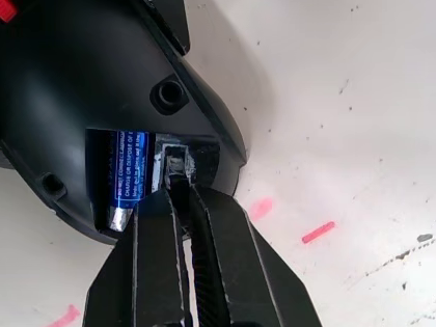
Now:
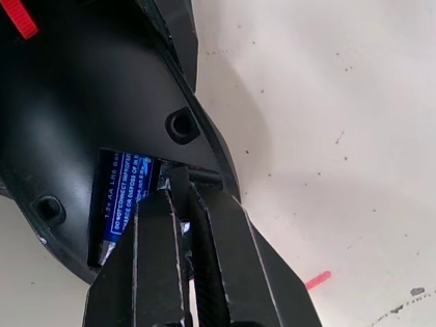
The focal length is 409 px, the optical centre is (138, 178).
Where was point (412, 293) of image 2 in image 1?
[419, 239]
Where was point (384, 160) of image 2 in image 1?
[393, 107]
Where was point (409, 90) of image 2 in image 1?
[425, 27]
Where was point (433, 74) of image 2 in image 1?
out of view
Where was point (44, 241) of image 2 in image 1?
[53, 211]
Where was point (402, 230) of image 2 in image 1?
[411, 179]
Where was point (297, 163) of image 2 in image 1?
[298, 116]
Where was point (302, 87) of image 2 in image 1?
[303, 35]
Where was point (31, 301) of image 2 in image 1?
[52, 258]
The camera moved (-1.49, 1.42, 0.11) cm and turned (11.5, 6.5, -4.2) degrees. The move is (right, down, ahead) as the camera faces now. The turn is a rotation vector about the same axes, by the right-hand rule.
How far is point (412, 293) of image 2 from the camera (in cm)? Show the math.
In image 1: (419, 239)
Lens distortion: too large to triangulate
Estimated depth: about 12.4 cm
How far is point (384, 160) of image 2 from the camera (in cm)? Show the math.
In image 1: (393, 107)
Lens distortion: too large to triangulate
Estimated depth: about 12.2 cm
